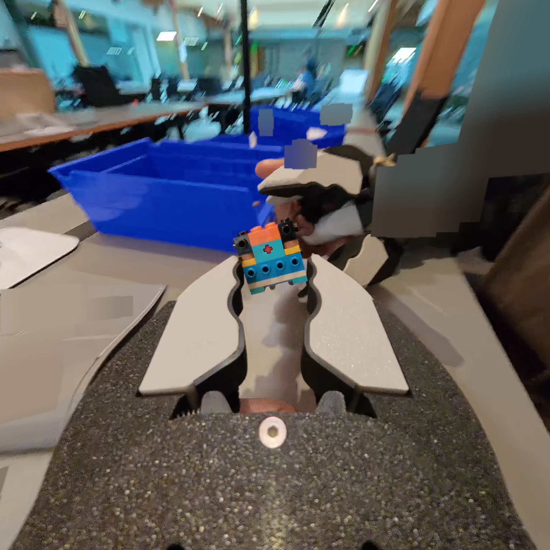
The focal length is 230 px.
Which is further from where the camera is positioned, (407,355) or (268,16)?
(268,16)

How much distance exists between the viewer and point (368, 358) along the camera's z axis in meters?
0.070

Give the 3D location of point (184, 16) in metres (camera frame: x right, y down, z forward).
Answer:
(-1.941, -5.551, 4.955)

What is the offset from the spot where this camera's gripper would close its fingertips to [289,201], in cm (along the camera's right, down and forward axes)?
(1.3, -5.2, 4.8)

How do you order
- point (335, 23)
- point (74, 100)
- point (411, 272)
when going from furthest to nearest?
1. point (335, 23)
2. point (74, 100)
3. point (411, 272)

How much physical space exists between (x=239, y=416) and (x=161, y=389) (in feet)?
0.080

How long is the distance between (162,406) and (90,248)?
39.4cm

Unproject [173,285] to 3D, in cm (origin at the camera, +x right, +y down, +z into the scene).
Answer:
(-13.1, 1.4, 29.6)

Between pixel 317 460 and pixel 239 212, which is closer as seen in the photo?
pixel 317 460

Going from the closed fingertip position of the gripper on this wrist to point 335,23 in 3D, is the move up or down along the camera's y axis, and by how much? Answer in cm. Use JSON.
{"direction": "up", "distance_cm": 515.6}

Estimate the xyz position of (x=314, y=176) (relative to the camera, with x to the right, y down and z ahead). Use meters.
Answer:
(0.025, -0.062, 0.146)

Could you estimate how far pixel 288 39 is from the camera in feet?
16.294

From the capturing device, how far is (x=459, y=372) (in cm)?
21.5

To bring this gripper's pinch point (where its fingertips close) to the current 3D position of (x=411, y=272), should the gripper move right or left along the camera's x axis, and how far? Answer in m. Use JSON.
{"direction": "right", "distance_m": 0.193}

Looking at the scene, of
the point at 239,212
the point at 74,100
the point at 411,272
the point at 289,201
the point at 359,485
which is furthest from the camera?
the point at 74,100

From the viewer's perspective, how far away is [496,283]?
268mm

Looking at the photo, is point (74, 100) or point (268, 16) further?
point (268, 16)

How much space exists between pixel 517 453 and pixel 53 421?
1.067 feet

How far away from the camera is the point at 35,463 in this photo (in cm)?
14.5

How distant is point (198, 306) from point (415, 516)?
0.258 feet

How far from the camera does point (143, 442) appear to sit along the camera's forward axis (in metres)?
0.048

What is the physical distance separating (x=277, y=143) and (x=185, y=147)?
0.437 metres

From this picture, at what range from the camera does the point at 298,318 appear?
0.260m

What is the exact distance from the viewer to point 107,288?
28.5cm

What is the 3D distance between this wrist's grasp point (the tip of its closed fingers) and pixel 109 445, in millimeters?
110

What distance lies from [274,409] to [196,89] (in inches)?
251.80

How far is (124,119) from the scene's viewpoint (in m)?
1.767
